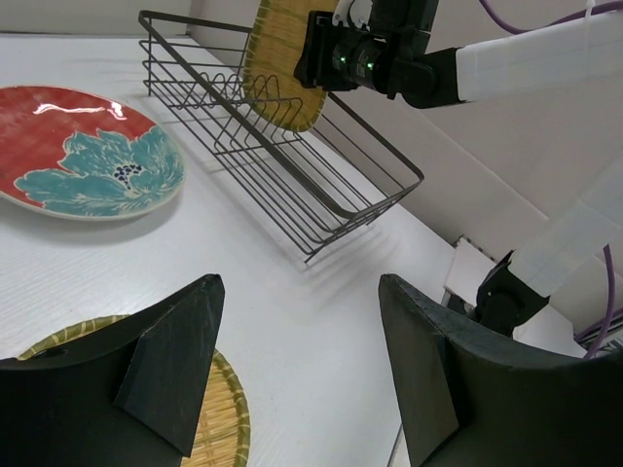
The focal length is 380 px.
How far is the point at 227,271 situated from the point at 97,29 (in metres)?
0.545

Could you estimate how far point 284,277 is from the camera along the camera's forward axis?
456 millimetres

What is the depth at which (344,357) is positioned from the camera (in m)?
0.417

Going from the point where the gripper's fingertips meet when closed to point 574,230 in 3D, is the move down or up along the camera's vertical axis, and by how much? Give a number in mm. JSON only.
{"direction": "up", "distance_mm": 26}

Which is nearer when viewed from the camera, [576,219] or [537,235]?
[576,219]

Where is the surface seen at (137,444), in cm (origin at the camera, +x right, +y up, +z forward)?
(-3.7, -4.3, 8.0)

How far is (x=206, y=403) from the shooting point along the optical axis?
304mm

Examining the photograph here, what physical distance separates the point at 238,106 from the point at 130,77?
0.173 meters

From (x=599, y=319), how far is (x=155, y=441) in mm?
844

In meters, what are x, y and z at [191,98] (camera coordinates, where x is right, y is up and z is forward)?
(-0.201, 0.230, 0.620)

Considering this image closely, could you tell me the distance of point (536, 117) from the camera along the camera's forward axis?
61.7 centimetres

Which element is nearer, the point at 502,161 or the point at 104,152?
the point at 104,152

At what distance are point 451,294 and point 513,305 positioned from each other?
16.4cm

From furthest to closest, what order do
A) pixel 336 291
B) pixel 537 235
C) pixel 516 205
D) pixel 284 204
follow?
pixel 516 205 > pixel 284 204 > pixel 336 291 > pixel 537 235

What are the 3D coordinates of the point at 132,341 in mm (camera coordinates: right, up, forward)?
(-39, -22, 82)

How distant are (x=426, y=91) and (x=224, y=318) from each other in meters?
0.324

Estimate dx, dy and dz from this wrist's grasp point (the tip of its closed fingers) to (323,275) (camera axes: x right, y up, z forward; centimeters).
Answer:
(1.8, -3.1, 34.0)

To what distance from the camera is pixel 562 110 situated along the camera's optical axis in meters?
0.597

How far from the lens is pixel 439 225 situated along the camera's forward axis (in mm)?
770

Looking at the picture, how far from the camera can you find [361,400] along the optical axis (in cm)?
39.1

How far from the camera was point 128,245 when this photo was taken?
0.382 metres

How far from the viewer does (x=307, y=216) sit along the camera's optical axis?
559mm

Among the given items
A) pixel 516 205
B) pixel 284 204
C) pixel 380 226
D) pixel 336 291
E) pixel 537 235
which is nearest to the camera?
pixel 537 235

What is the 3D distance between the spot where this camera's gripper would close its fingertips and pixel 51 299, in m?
0.270

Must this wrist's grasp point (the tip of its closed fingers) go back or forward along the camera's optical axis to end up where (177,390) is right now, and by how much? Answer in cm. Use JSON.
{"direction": "back", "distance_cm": 4.8}

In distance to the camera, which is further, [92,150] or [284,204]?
[284,204]
